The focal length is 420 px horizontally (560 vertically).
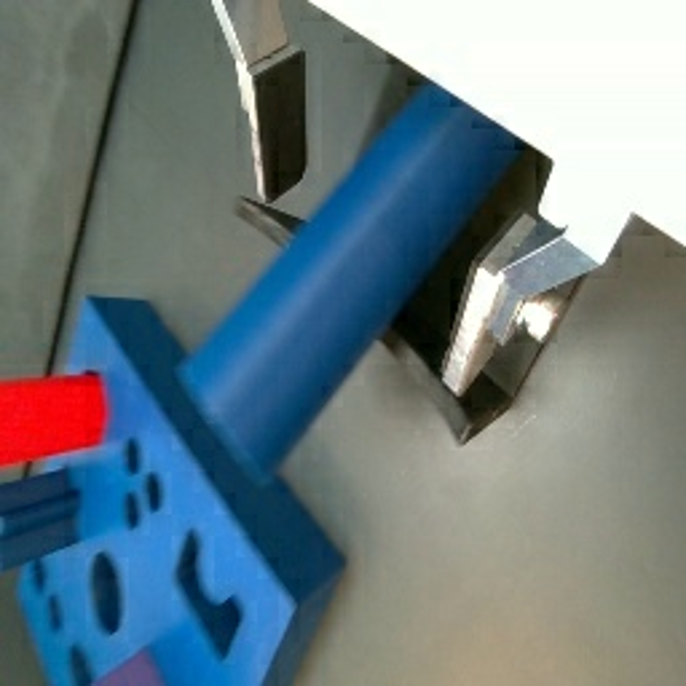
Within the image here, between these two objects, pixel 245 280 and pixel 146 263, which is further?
pixel 146 263

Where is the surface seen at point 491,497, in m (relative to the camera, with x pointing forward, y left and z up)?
(0.198, -0.074, -0.054)

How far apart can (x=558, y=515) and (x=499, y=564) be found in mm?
32

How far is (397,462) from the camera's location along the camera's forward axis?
0.223 m

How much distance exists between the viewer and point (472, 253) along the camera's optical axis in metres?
0.195

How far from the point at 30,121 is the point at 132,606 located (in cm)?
31.0

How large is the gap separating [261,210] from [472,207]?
0.291 ft

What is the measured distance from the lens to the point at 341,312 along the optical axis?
0.424ft

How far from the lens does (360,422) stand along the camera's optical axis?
0.772ft

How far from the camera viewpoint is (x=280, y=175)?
0.520ft

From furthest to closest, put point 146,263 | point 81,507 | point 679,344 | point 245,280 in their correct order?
point 146,263
point 81,507
point 245,280
point 679,344

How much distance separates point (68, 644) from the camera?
1.046 ft

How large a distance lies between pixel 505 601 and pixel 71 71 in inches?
16.77

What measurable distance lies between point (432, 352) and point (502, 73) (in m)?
0.107

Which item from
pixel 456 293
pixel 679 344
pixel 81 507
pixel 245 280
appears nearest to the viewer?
pixel 679 344

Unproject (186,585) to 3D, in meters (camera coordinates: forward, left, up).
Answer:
(0.249, 0.089, -0.107)

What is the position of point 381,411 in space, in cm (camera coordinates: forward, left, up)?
(22.8, -2.5, -2.7)

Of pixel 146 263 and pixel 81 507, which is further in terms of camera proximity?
pixel 146 263

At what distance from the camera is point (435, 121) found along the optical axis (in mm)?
142

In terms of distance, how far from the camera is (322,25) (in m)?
0.247

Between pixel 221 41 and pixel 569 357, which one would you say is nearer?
pixel 569 357

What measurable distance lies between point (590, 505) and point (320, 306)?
136mm

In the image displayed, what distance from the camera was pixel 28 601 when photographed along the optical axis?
357 mm
